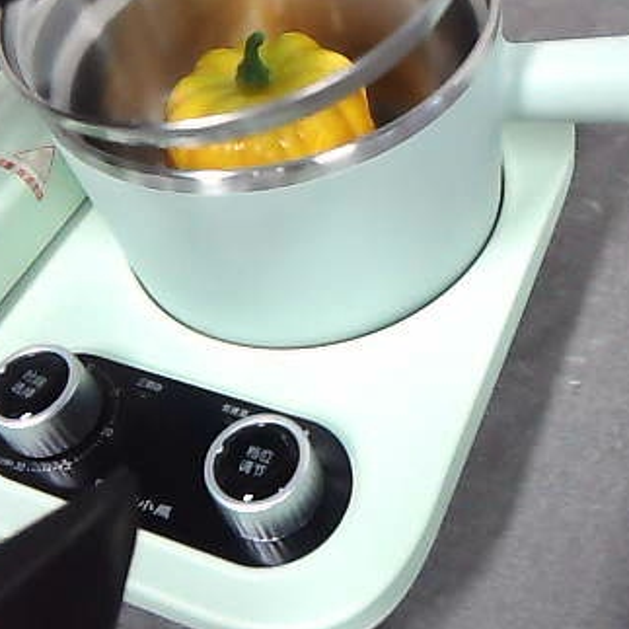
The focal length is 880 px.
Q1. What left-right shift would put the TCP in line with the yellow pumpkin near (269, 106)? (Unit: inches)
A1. Left 1.3 in

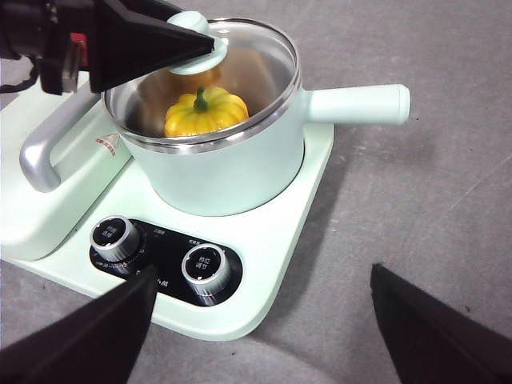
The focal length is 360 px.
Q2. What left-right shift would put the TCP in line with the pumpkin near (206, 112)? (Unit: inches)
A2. Left 1.9 in

